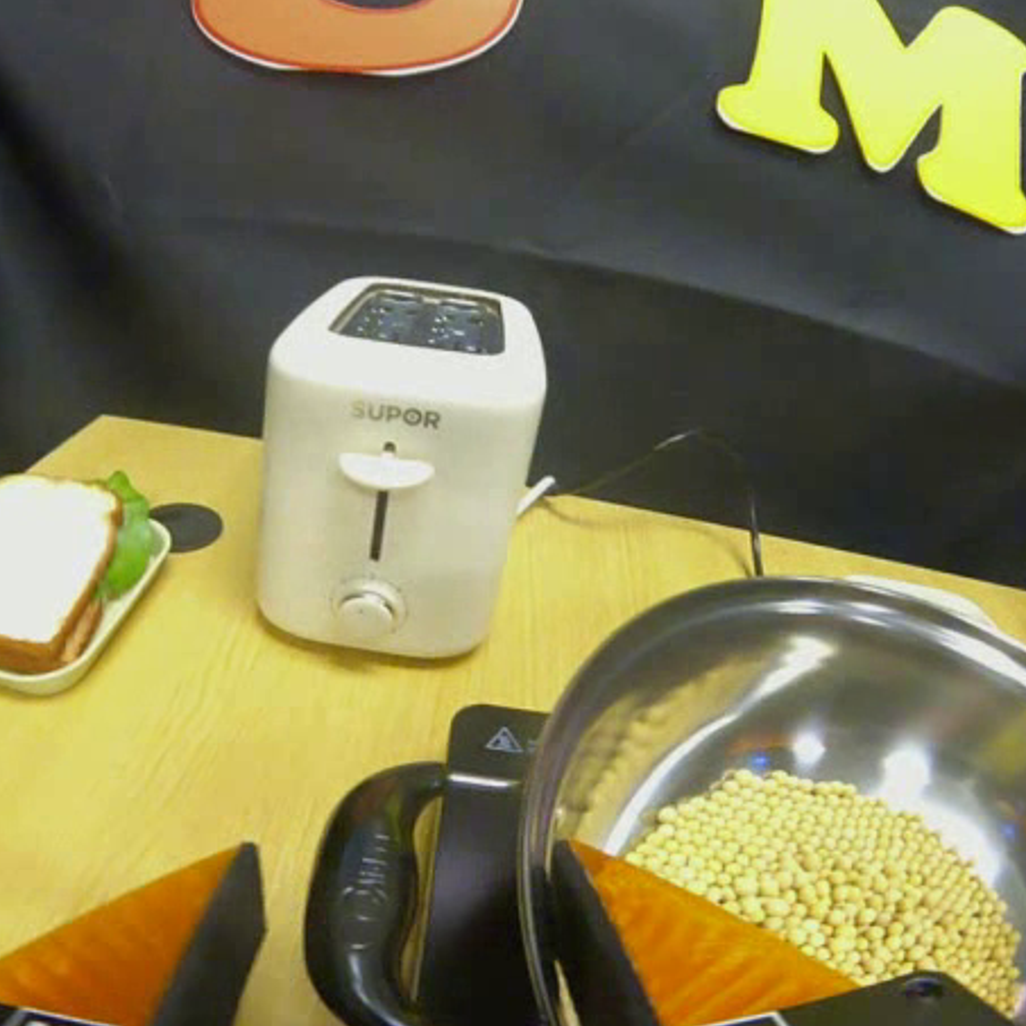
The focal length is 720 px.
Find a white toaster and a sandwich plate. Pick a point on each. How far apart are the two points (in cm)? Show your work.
White toaster: at (408, 358), depth ≈ 31.8 cm
Sandwich plate: at (37, 687), depth ≈ 34.2 cm
Difference in the image plane ≈ 27.0 cm
Depth difference = 34.2 - 31.8 = 2.4 cm
Total distance = √(difference in the image plane² + depth difference²) = √(27.0² + 2.4²) = 27.1 cm
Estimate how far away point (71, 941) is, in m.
0.098
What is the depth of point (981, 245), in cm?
47.4
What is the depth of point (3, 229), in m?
0.519
